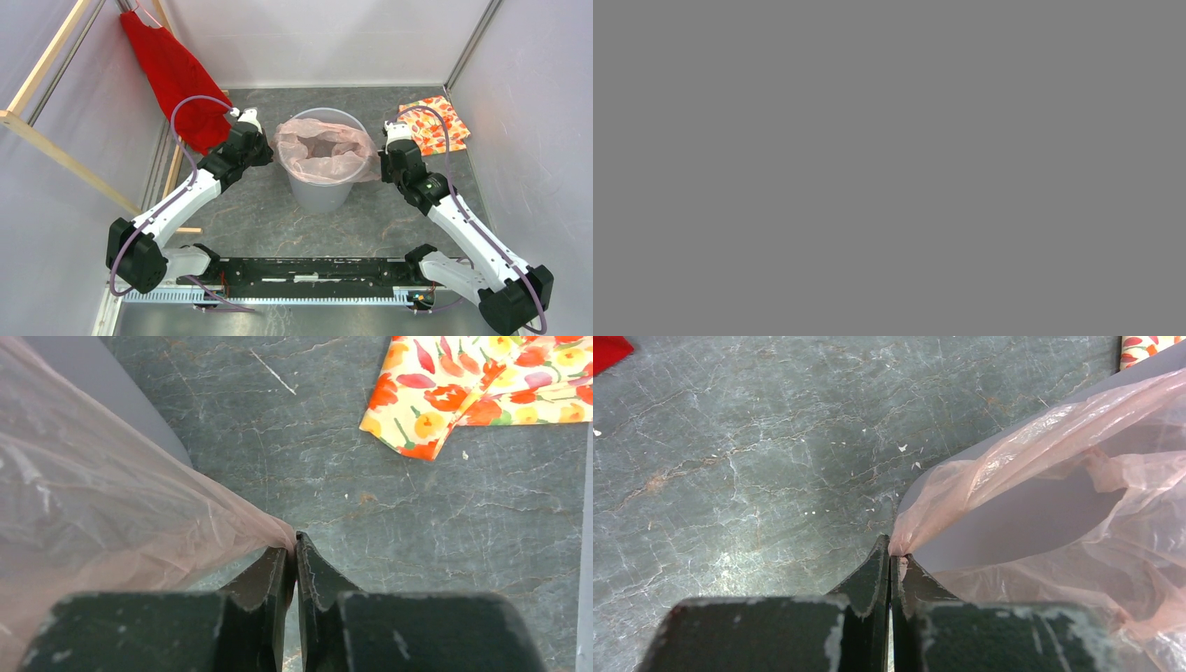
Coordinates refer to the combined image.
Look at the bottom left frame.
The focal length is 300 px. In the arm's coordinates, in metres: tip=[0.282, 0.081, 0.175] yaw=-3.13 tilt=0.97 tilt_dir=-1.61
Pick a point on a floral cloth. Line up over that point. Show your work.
Floral cloth: at (489, 385)
Where the gripper would land: (280, 534)
Error right in the image: about 0.221 m
Error up in the image: about 0.156 m
Image right, in the arm's axes = (cos(yaw), sin(yaw)) = (cos(-3.13), sin(-3.13)) = (-1.000, -0.012)
Image up, in the arm's axes = (-sin(yaw), cos(yaw)) = (0.012, -1.000)
Move = error right * image right + error up * image up = 0.221 * (-1.000, -0.012) + 0.156 * (0.012, -1.000) = (-0.219, -0.159) m
Goal = tip + move = (0.282, 0.081) + (-0.219, -0.159) = (0.063, -0.078) m
Length of the move = sqrt((-0.219)^2 + (-0.159)^2) = 0.271 m
Lined up to begin with (within 0.02 m)? 0.271 >= 0.02, so no
